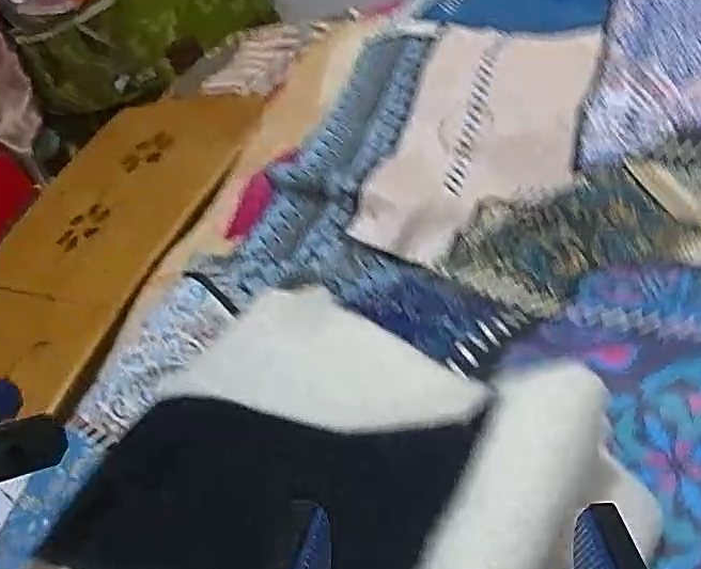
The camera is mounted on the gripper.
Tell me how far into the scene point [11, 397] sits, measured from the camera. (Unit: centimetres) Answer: It's about 26.1 centimetres away.
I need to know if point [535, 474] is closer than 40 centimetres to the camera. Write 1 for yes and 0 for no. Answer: 1
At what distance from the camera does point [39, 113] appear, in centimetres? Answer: 170.9 centimetres or so.
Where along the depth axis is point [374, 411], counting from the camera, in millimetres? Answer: I'd estimate 248 millimetres.
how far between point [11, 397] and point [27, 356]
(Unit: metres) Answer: Approximately 0.425 metres.
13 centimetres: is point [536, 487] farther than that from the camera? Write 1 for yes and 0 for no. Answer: 1
